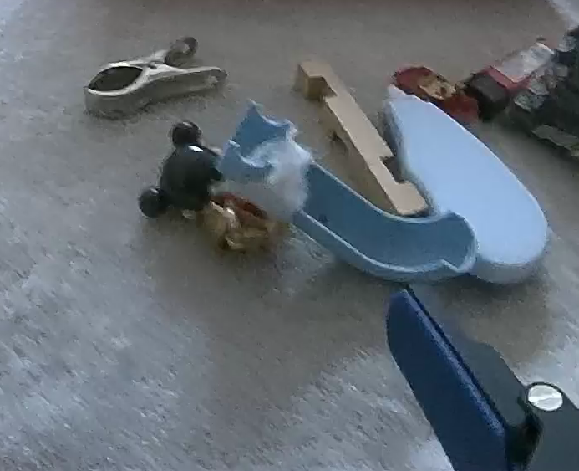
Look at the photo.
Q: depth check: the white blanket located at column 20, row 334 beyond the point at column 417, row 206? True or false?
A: false
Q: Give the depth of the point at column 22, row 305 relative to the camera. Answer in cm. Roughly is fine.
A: 13
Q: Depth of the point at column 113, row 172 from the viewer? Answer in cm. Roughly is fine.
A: 16
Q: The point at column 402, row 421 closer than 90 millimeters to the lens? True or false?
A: false
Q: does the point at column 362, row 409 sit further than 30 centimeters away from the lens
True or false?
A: false
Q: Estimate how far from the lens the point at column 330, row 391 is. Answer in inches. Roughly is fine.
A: 5
